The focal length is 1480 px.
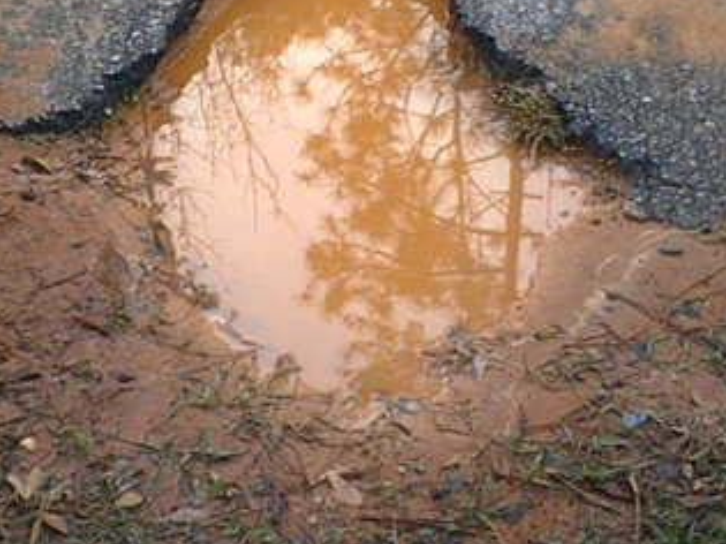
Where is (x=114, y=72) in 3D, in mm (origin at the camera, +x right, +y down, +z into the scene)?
(-702, -561, 4126)

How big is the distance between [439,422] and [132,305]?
0.82 meters

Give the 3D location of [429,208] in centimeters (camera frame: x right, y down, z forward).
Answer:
(19, -18, 416)

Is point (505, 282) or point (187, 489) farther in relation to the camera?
point (505, 282)

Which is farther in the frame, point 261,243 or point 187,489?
point 261,243

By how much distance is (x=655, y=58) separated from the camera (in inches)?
166

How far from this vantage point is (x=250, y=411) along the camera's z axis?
139 inches

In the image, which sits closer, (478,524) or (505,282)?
(478,524)

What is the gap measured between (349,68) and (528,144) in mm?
673

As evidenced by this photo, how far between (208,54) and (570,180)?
1.15 m

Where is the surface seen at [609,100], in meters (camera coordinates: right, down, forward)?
(0.69, -0.48, 4.12)

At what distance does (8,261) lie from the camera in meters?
3.73

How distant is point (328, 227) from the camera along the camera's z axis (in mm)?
4150

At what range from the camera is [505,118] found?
13.7ft

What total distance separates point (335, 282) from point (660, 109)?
1024mm

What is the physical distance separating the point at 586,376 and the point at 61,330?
50.2 inches

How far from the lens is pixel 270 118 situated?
435 centimetres

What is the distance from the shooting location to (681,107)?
13.5 feet

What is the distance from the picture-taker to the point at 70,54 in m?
4.16

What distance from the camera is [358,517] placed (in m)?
3.31

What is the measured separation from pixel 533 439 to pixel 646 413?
0.90 feet
